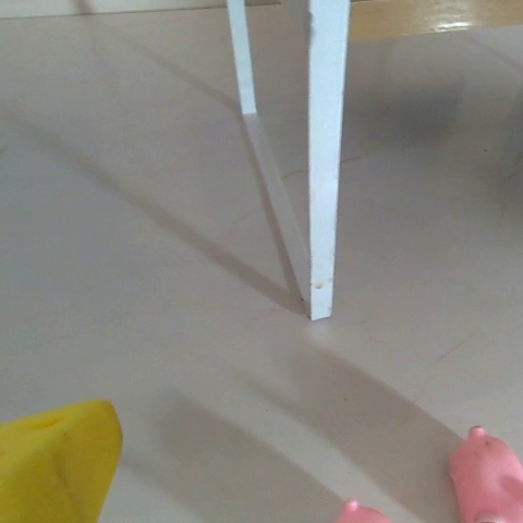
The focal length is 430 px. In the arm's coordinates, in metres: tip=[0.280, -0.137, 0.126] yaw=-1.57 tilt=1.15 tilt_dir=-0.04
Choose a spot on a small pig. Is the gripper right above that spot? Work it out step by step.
Small pig: pixel (490, 479)
Going straight down, the gripper lands at: (312, 514)
Error right in the picture: about 0.070 m
Error up in the picture: about 0.009 m
Picture right, in the arm's axes = (cos(yaw), sin(yaw)) = (cos(-1.57), sin(-1.57)) = (0.001, -1.000)
Picture up, in the arm's axes = (-sin(yaw), cos(yaw)) = (1.000, 0.001)
Move = error right * picture right + error up * picture up = 0.070 * (0.001, -1.000) + 0.009 * (1.000, 0.001) = (0.009, -0.070) m
Goal = tip + move = (0.280, -0.137) + (0.009, -0.070) = (0.289, -0.207) m
Length of the move = sqrt(0.009^2 + (-0.070)^2) = 0.071 m
Lined up (within 0.02 m)? 0.071 >= 0.02, so no
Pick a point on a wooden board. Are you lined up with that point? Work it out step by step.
Wooden board: pixel (376, 19)
Going straight down, the gripper lands at: (312, 514)
Error right in the picture: about 0.011 m
Error up in the picture: about 0.102 m
Picture right, in the arm's axes = (cos(yaw), sin(yaw)) = (cos(-1.57), sin(-1.57)) = (0.001, -1.000)
Picture up, in the arm's axes = (-sin(yaw), cos(yaw)) = (1.000, 0.001)
Move = error right * picture right + error up * picture up = 0.011 * (0.001, -1.000) + 0.102 * (1.000, 0.001) = (0.102, -0.011) m
Goal = tip + move = (0.280, -0.137) + (0.102, -0.011) = (0.382, -0.148) m
Length of the move = sqrt(0.102^2 + (-0.011)^2) = 0.103 m
Lined up (within 0.02 m)? 0.103 >= 0.02, so no
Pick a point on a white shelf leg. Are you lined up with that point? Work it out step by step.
White shelf leg: pixel (328, 35)
Going straight down, the gripper lands at: (312, 514)
Error right in the picture: about -0.003 m
Error up in the picture: about 0.092 m
Picture right, in the arm's axes = (cos(yaw), sin(yaw)) = (cos(-1.57), sin(-1.57)) = (0.001, -1.000)
Picture up, in the arm's axes = (-sin(yaw), cos(yaw)) = (1.000, 0.001)
Move = error right * picture right + error up * picture up = -0.003 * (0.001, -1.000) + 0.092 * (1.000, 0.001) = (0.092, 0.003) m
Goal = tip + move = (0.280, -0.137) + (0.092, 0.003) = (0.372, -0.134) m
Length of the move = sqrt(0.092^2 + 0.003^2) = 0.092 m
Lined up (within 0.02 m)? 0.092 >= 0.02, so no
